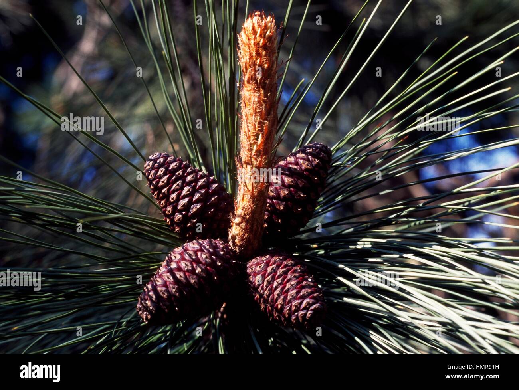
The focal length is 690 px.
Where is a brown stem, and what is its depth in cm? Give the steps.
Location: (256, 129)
Edge pixels: (247, 256), (262, 13)
Size in pixels = √((262 − 247)² + (256 − 13)²) = 243 px
Actual size ≈ 16.0 cm
Distance = focal length × actual size ÷ size in pixels = 690 × 16.0 ÷ 243 = 45.4 cm
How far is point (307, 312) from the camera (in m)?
0.45
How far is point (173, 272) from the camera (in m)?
0.46
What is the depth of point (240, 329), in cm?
50.7
